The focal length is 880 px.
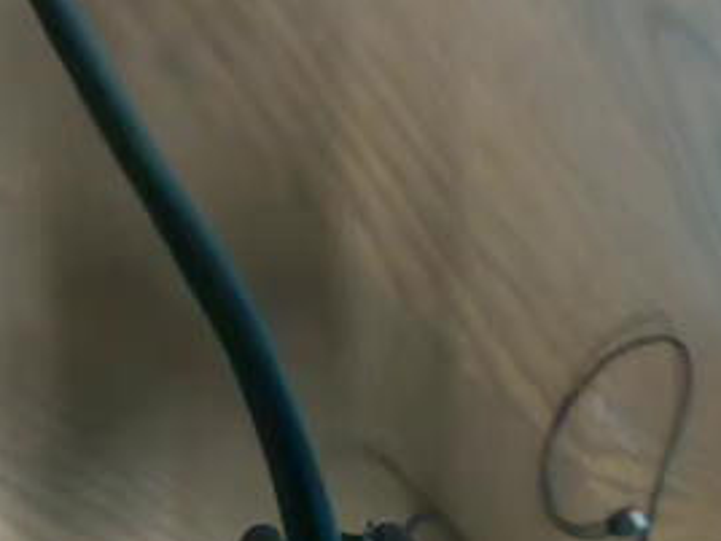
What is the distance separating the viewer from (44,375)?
0.327 metres

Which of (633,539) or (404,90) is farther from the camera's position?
(633,539)

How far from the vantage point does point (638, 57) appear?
54.1 centimetres

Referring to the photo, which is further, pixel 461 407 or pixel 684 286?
pixel 684 286

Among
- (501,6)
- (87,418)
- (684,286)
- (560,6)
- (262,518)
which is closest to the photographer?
(87,418)

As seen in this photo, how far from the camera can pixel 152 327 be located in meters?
0.354

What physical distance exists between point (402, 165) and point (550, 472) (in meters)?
0.256

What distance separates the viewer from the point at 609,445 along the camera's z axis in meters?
0.618

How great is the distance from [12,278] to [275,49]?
0.142m

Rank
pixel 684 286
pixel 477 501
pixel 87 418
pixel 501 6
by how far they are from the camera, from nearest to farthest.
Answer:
pixel 87 418, pixel 501 6, pixel 477 501, pixel 684 286

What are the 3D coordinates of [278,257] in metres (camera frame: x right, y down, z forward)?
(-0.037, -0.006, 0.389)

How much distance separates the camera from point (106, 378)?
13.57 inches

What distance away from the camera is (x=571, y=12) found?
48.8 centimetres

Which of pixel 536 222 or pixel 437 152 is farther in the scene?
pixel 536 222

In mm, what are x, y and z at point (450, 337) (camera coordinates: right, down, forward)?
(48, 37, 479)

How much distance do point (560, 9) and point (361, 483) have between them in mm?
278

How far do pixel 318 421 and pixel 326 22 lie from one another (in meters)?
0.187

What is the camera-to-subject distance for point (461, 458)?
51.0 cm

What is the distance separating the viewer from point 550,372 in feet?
1.804

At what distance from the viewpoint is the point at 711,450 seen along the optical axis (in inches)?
28.76

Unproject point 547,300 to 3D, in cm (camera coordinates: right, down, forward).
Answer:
(11.2, 1.8, 53.1)

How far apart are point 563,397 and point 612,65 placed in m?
0.207

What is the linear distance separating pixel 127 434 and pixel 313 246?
0.117 metres
